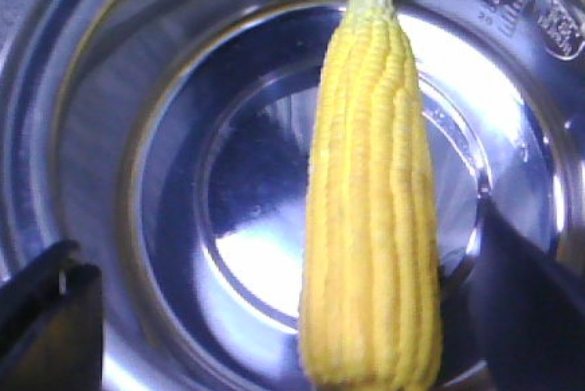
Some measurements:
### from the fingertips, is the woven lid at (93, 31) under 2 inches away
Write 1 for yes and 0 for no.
I can't see the woven lid here.

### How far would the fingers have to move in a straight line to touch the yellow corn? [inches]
5 inches.

